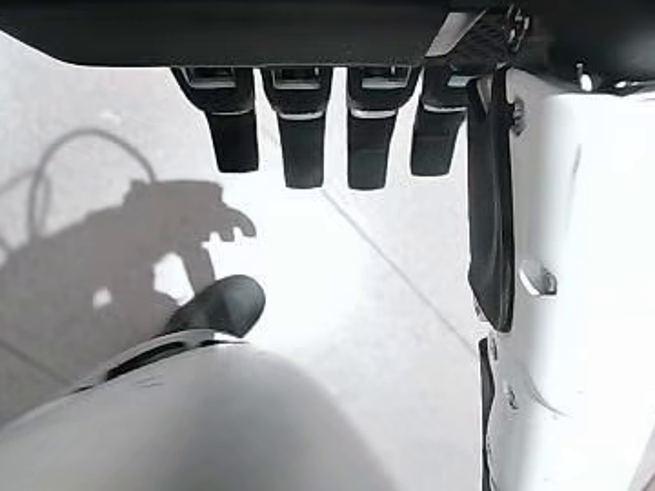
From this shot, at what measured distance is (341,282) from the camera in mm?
613

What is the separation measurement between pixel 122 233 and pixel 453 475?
439 mm

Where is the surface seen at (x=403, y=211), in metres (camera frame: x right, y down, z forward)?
(0.078, -0.035, 0.605)

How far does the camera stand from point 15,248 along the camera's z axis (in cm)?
57.7

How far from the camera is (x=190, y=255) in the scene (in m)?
0.594

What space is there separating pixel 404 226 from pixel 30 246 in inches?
14.59

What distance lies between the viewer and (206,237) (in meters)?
0.594

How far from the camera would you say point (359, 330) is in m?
0.623

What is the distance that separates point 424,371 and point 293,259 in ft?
0.618

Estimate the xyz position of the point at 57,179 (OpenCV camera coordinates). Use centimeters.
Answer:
(-26.1, -6.4, 57.2)

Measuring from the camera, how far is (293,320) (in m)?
0.614

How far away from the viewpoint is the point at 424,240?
615 millimetres

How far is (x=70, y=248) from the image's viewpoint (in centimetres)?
58.2

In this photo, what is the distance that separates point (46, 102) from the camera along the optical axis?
561 millimetres

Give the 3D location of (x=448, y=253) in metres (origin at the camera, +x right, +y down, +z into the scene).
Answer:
(0.128, 0.009, 0.621)

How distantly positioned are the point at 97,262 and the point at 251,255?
15.1 cm
